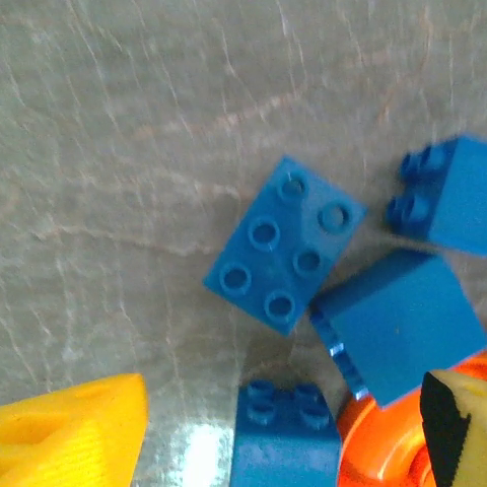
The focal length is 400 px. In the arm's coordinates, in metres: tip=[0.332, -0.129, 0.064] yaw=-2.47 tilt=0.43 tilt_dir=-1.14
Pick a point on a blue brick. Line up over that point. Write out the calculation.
Blue brick: at (285, 422)
Where the gripper would land: (266, 335)
Offset right in the picture ≈ 0.005 m
Offset up in the picture ≈ -0.022 m
Picture right, in the arm's axes = (cos(yaw), sin(yaw)) = (cos(-2.47), sin(-2.47)) = (-0.783, -0.622)
Picture up, in the arm's axes = (-sin(yaw), cos(yaw)) = (0.622, -0.783)
Move = offset right × picture right + offset up × picture up = 0.005 × (-0.783, -0.622) + (-0.022) × (0.622, -0.783) = (-0.018, 0.014) m
Goal = tip + move = (0.332, -0.129) + (-0.018, 0.014) = (0.314, -0.115) m
Distance to move = √((-0.018)² + 0.014²) = 0.023 m
Lined up before the move (within 0.02 m)? 0.023 ≥ 0.02, so no
